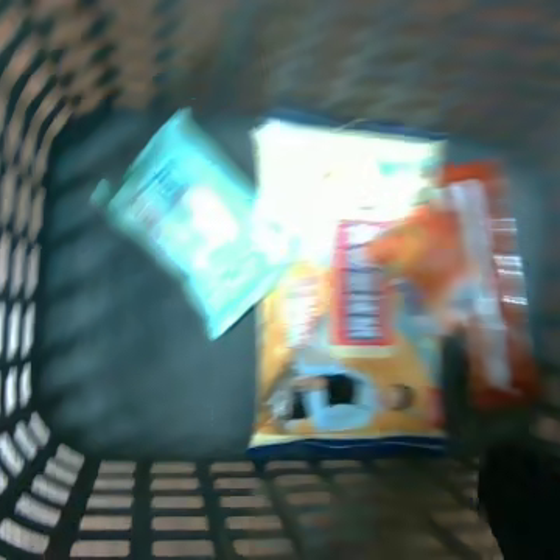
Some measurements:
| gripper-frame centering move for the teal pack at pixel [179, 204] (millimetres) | 34 to the left; 24 down |
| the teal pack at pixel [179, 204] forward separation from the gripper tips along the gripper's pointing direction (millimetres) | 233 |
